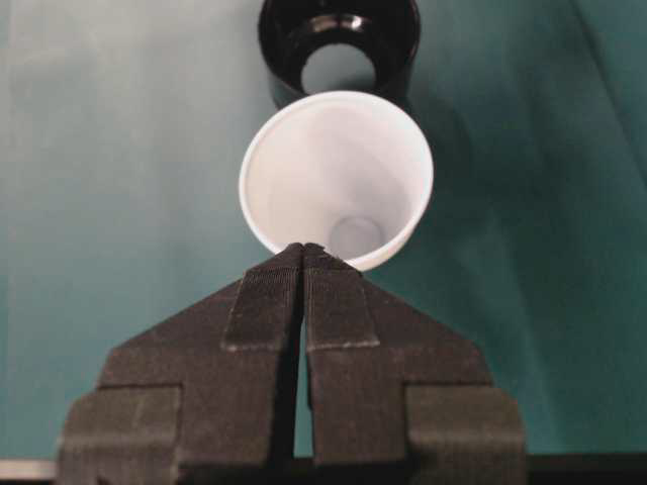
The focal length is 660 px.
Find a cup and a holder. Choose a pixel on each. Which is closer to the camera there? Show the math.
Cup: at (340, 161), depth: about 31.6 cm
Holder: at (397, 39), depth: about 35.3 cm
Compare the depths: 31.6 < 35.3
Answer: cup
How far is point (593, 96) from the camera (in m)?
0.342
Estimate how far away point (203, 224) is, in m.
0.357
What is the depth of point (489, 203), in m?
0.333
